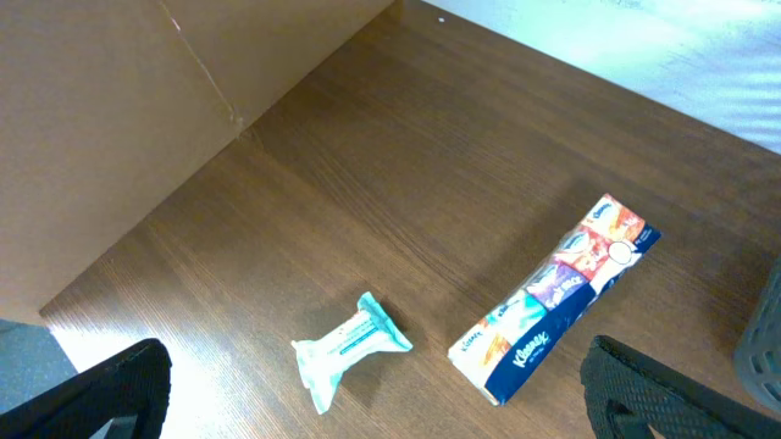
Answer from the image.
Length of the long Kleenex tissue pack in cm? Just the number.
26.7
